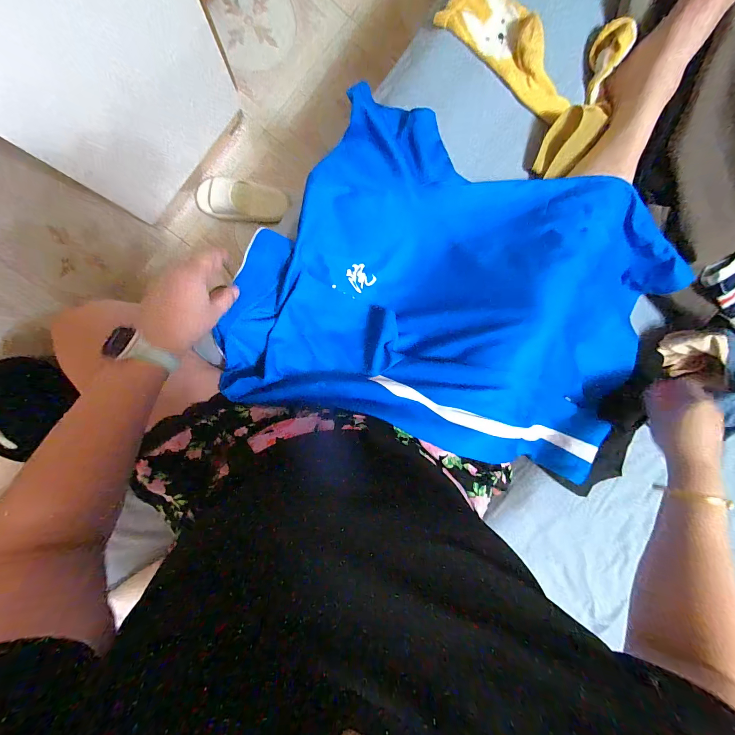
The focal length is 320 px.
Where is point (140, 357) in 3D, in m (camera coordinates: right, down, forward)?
(-0.237, -0.011, 0.337)

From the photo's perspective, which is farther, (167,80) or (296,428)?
(167,80)

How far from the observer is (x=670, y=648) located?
0.33m

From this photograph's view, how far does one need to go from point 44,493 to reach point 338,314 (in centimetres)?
37.9

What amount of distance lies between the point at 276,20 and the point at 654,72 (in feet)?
3.22

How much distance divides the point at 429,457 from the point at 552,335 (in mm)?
232

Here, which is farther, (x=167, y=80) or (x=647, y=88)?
(x=167, y=80)

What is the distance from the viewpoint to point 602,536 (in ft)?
2.02

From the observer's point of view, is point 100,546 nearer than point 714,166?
Yes

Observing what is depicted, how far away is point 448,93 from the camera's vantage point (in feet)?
1.57

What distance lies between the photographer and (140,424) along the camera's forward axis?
0.35 meters

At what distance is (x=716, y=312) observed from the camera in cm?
49.2

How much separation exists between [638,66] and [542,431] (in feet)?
1.82

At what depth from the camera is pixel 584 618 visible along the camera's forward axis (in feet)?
2.09

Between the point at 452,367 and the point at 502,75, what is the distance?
448 mm

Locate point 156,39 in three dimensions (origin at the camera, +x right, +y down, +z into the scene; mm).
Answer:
(-375, -584, 576)

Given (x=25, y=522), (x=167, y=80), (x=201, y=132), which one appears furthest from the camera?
(x=201, y=132)

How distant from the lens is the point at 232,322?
490mm

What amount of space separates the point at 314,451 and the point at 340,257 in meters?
0.29

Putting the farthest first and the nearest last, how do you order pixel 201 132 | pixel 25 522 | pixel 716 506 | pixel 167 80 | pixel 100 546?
pixel 201 132
pixel 167 80
pixel 716 506
pixel 100 546
pixel 25 522

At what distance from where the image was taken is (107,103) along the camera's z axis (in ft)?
1.96

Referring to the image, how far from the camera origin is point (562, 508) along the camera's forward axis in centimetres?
59.5

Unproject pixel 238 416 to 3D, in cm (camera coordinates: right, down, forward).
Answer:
(-18.5, 7.0, 46.3)
